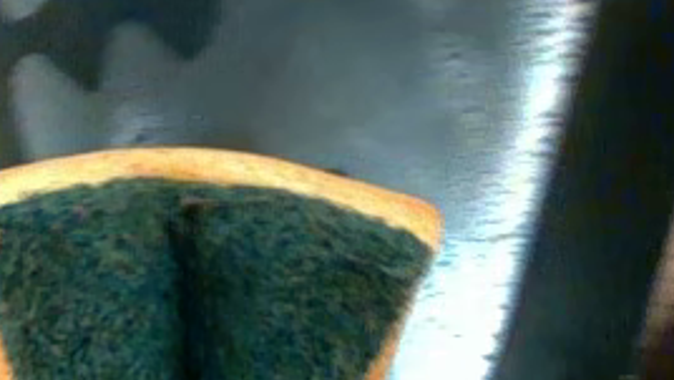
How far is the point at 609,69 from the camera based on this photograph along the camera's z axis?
16.4 centimetres

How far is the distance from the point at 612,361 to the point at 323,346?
7.0 centimetres

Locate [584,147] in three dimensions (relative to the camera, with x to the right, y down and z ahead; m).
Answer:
(0.044, -0.007, 0.165)

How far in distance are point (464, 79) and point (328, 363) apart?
0.093m

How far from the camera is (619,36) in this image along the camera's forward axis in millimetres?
163

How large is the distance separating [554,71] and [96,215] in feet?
0.360

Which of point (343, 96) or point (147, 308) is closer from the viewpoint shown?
point (147, 308)

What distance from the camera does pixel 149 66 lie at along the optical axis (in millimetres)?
157

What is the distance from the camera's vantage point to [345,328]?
90 millimetres

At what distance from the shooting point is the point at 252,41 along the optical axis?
16.1 centimetres

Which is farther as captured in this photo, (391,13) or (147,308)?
(391,13)

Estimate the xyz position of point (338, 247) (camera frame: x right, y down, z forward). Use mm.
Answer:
(0, 7, 93)

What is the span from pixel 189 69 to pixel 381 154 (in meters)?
0.041

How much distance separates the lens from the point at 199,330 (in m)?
0.086

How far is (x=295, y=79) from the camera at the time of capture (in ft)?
0.533

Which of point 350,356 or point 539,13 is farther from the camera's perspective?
point 539,13

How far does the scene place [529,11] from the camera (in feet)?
0.559

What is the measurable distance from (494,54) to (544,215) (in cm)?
3.2

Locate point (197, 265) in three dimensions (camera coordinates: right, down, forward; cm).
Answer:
(-1.5, 0.8, 8.8)

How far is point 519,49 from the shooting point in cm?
17.0

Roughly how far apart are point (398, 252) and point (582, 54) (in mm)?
91
